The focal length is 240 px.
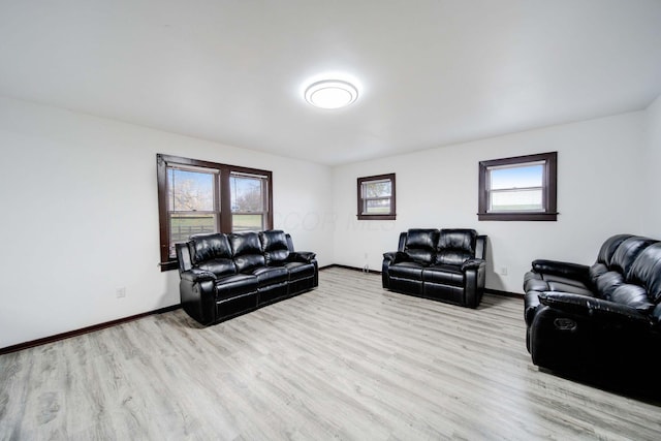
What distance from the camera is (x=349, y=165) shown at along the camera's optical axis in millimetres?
6078

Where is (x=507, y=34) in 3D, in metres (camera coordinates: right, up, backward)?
(1.25, 1.31, -1.70)

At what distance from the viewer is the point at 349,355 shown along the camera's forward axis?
91.8 inches

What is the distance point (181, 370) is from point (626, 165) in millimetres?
5661

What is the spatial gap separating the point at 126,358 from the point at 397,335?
2756 mm

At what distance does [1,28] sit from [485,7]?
314 centimetres

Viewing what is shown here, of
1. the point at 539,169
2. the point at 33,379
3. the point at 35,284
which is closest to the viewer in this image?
the point at 33,379

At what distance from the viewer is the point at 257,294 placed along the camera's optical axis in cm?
347

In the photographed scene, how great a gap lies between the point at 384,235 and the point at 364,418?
412 centimetres

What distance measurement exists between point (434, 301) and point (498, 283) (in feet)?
4.08

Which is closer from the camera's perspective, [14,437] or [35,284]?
[14,437]

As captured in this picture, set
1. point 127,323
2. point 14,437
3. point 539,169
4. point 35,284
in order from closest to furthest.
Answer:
point 14,437 < point 35,284 < point 127,323 < point 539,169

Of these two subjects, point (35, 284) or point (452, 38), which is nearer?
point (452, 38)

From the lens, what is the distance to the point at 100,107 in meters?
2.78

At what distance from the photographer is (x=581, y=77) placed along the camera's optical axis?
227cm

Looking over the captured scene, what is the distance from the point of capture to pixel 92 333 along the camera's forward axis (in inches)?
114

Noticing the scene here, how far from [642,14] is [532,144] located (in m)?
2.45

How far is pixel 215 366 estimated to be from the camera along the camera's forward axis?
220 centimetres

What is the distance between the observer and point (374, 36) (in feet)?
5.61

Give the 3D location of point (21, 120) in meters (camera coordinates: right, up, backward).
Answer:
(-3.30, 1.07, -2.57)

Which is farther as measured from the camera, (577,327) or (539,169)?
(539,169)

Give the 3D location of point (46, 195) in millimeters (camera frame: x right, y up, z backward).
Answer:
(-3188, 279, -2707)

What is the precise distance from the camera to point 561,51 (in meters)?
1.89
